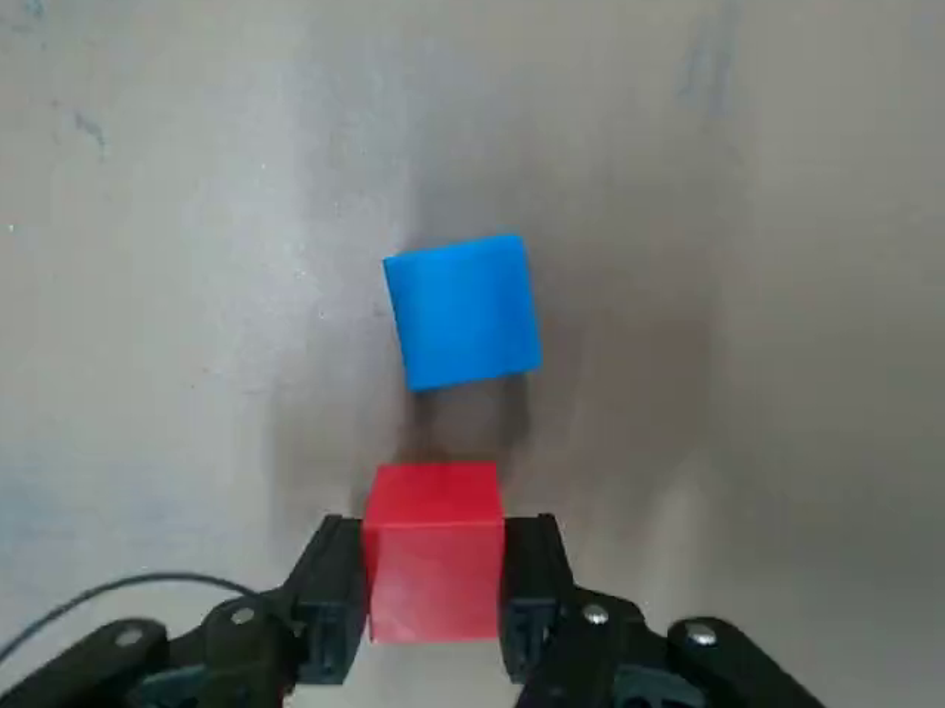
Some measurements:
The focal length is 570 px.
**If a gradient fades the image to black at its bottom edge, which of the blue magnetic block at (x=464, y=309) or the red block at (x=434, y=519) would be dimmed more?
A: the blue magnetic block
B: the red block**
B

**Does a band rising from the image's bottom edge touch the red block at (x=434, y=519) before it touches the blue magnetic block at (x=464, y=309)?
A: yes
B: no**
A

